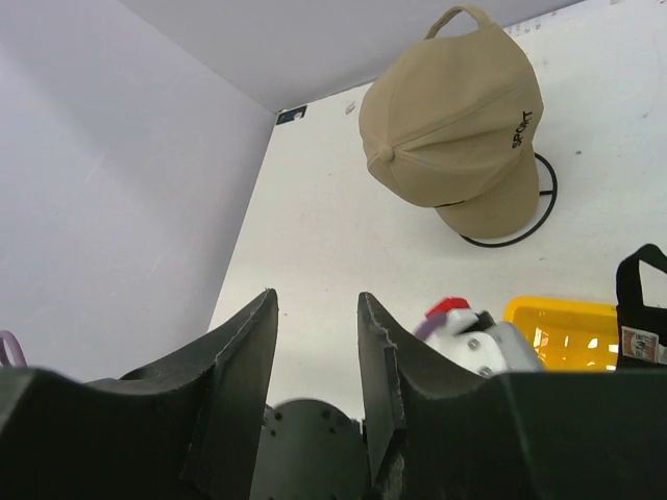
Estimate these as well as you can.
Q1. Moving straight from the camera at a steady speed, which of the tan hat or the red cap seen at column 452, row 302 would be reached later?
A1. the tan hat

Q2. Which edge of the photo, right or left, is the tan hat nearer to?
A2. right

